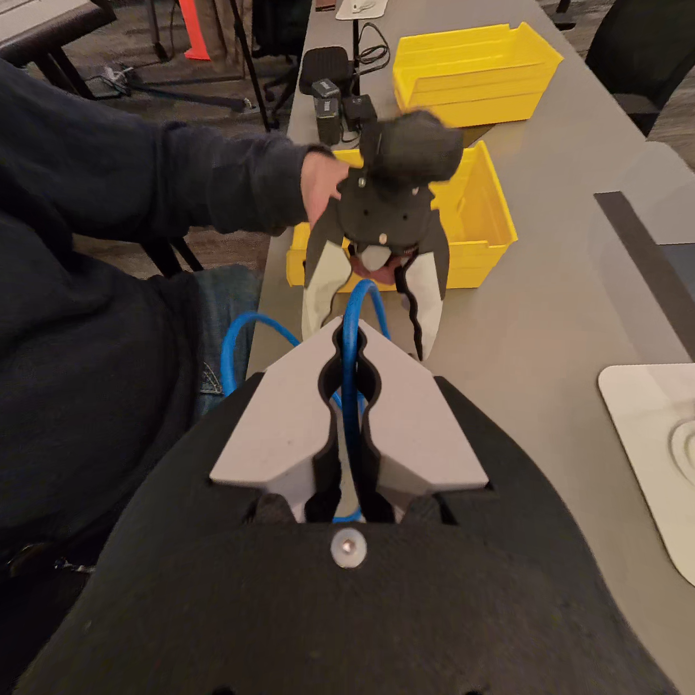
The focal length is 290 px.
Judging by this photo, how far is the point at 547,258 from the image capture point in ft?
1.505

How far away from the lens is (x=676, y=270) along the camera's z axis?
430 mm

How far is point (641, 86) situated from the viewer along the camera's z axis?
0.832 m

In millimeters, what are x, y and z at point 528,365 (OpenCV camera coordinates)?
(236, 24, 380)

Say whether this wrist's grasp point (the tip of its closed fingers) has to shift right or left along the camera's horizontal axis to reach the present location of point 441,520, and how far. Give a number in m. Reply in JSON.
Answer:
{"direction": "right", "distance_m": 0.018}

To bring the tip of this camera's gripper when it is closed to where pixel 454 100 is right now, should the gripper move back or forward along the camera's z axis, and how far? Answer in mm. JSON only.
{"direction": "forward", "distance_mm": 451}

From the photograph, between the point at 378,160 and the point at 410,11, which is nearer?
the point at 378,160

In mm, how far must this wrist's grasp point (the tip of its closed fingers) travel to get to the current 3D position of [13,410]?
282

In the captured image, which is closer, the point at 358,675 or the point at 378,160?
the point at 358,675

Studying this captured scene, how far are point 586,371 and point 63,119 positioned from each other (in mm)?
641

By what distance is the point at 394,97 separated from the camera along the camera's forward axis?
74.5 cm

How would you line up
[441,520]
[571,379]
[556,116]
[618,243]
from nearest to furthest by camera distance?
1. [441,520]
2. [571,379]
3. [618,243]
4. [556,116]

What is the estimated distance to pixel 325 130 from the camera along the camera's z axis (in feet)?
2.119

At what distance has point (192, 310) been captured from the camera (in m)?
0.431

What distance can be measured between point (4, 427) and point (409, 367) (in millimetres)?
316

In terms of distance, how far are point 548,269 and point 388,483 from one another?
506mm

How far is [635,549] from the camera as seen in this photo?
285mm

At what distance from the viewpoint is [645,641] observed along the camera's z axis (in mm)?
255

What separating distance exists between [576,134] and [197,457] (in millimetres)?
878

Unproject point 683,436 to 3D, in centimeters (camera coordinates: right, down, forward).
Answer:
(36.9, 9.7, 32.0)

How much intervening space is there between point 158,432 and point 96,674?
35.3cm

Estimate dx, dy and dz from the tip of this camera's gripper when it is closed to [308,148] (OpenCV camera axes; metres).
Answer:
(-0.040, -0.189, 0.147)

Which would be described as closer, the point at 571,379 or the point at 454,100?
the point at 571,379

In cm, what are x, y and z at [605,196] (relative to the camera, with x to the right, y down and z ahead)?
(45.5, -26.7, 51.3)

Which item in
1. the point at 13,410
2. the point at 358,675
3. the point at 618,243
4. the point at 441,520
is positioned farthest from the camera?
the point at 618,243

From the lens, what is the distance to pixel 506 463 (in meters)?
0.068

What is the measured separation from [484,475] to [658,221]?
67.1 cm
